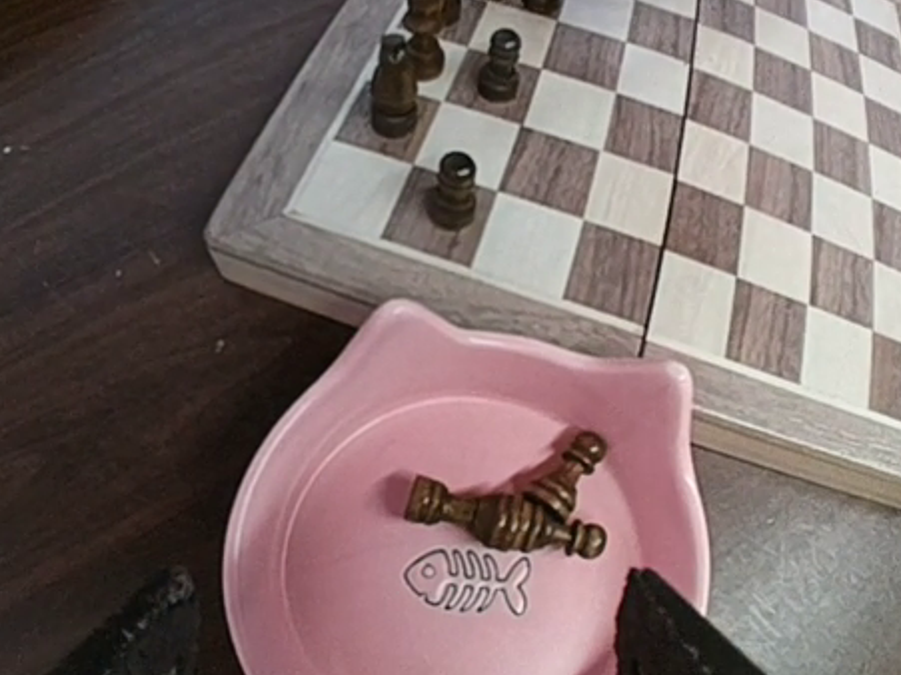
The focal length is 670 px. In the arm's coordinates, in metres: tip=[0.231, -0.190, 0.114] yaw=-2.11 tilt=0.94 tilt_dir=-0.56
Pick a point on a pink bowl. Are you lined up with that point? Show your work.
Pink bowl: pixel (358, 608)
Spot straight below the gripper: (399, 607)
Gap right in the picture ≈ -0.012 m
Gap up in the picture ≈ 0.000 m
Picture right, in the arm's axes = (cos(yaw), sin(yaw)) = (cos(-2.11), sin(-2.11)) = (-0.513, -0.858)
Picture up, in the arm's axes = (-sin(yaw), cos(yaw)) = (0.858, -0.513)
Move = gap right · picture right + gap up · picture up = -0.012 · (-0.513, -0.858) + 0.000 · (0.858, -0.513) = (0.006, 0.010) m
Goal = tip + move = (0.231, -0.190) + (0.006, 0.010) = (0.237, -0.180) m
Distance to move = √(0.006² + 0.010²) = 0.012 m
Lined up (within 0.02 m)? 0.012 < 0.02, so yes
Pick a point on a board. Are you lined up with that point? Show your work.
Board: pixel (718, 174)
Spot straight below the gripper: (399, 607)
Gap right in the picture ≈ 0.114 m
Gap up in the picture ≈ 0.140 m
Picture right, in the arm's axes = (cos(yaw), sin(yaw)) = (cos(-2.11), sin(-2.11)) = (-0.513, -0.858)
Picture up, in the arm's axes = (-sin(yaw), cos(yaw)) = (0.858, -0.513)
Move = gap right · picture right + gap up · picture up = 0.114 · (-0.513, -0.858) + 0.140 · (0.858, -0.513) = (0.062, -0.170) m
Goal = tip + move = (0.231, -0.190) + (0.062, -0.170) = (0.293, -0.360) m
Distance to move = √(0.062² + (-0.170)²) = 0.181 m
Lined up (within 0.02 m)? 0.181 ≥ 0.02, so no
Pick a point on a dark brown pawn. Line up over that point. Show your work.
Dark brown pawn: pixel (394, 98)
Spot straight below the gripper: (399, 607)
Gap right in the picture ≈ -0.004 m
Gap up in the picture ≈ 0.151 m
Picture right, in the arm's axes = (cos(yaw), sin(yaw)) = (cos(-2.11), sin(-2.11)) = (-0.513, -0.858)
Picture up, in the arm's axes = (-sin(yaw), cos(yaw)) = (0.858, -0.513)
Move = gap right · picture right + gap up · picture up = -0.004 · (-0.513, -0.858) + 0.151 · (0.858, -0.513) = (0.132, -0.074) m
Goal = tip + move = (0.231, -0.190) + (0.132, -0.074) = (0.363, -0.264) m
Distance to move = √(0.132² + (-0.074)²) = 0.151 m
Already lined up (within 0.02 m)? 0.151 ≥ 0.02, so no
